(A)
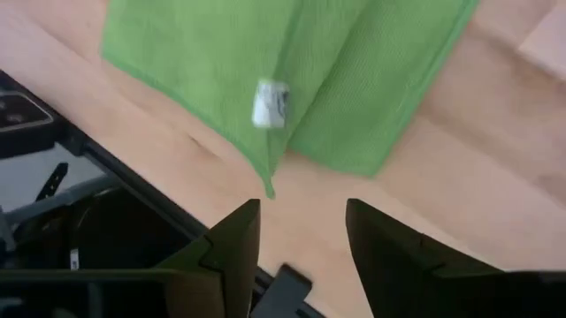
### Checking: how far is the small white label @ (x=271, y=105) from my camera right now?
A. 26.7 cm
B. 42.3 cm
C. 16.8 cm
C. 16.8 cm

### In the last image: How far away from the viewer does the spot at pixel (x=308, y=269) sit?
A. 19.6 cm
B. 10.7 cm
A. 19.6 cm

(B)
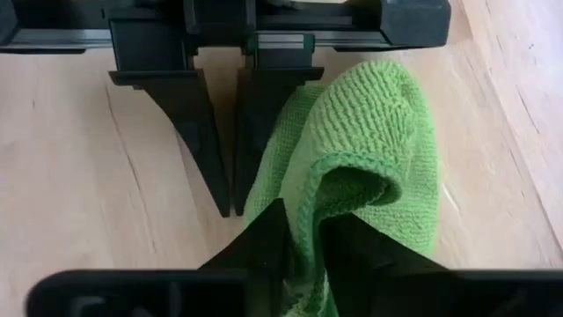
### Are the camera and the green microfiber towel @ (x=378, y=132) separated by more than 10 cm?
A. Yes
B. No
B. No

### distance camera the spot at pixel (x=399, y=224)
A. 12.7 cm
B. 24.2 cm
A. 12.7 cm

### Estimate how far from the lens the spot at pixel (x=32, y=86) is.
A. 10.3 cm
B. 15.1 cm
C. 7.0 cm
B. 15.1 cm

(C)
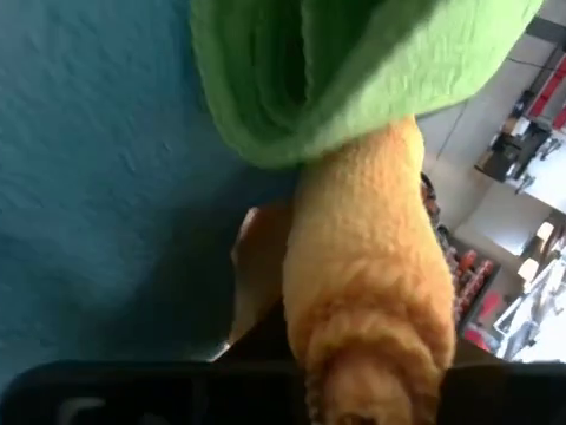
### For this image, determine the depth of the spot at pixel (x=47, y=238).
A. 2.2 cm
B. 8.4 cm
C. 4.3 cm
B. 8.4 cm

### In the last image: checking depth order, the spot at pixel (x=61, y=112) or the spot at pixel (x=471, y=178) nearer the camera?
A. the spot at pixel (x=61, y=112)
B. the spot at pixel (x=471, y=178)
A. the spot at pixel (x=61, y=112)

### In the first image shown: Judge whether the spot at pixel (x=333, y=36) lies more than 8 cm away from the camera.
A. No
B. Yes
B. Yes

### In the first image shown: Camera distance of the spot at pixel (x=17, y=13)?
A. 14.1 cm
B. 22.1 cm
B. 22.1 cm

